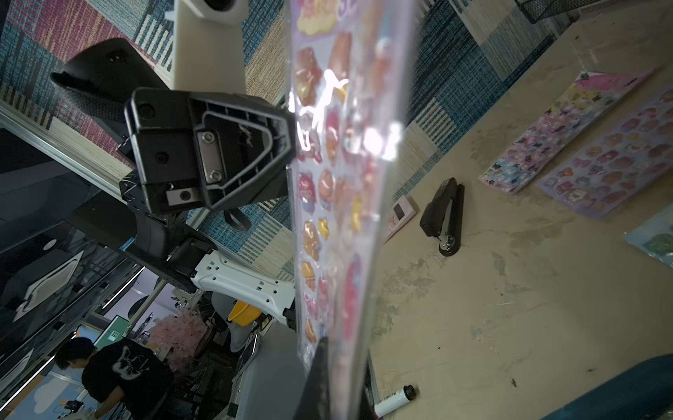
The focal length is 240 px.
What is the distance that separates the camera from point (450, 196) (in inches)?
17.86

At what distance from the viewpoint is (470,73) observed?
23.52 inches

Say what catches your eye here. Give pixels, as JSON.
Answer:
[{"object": "sheet", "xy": [339, 182]}, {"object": "stapler", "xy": [446, 214]}]

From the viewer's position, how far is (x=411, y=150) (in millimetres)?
666

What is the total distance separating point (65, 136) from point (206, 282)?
0.606 m

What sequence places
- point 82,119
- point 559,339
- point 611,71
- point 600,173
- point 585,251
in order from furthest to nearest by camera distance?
point 82,119
point 611,71
point 600,173
point 585,251
point 559,339

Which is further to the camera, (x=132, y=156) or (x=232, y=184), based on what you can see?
(x=132, y=156)

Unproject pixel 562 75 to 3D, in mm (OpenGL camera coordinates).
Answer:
(432, 233, -441)

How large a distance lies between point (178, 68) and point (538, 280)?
410 millimetres

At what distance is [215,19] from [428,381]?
1.391 feet

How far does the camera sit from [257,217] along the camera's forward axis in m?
0.729

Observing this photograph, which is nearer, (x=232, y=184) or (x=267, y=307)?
(x=232, y=184)

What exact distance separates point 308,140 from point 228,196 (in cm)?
6.6

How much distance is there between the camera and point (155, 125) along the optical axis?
0.131 metres

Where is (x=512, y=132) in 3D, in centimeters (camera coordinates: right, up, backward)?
(35.3, 13.8, -46.1)

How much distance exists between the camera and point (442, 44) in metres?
0.573

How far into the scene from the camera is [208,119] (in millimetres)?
133

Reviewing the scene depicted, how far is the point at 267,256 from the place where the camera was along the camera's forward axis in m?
0.785
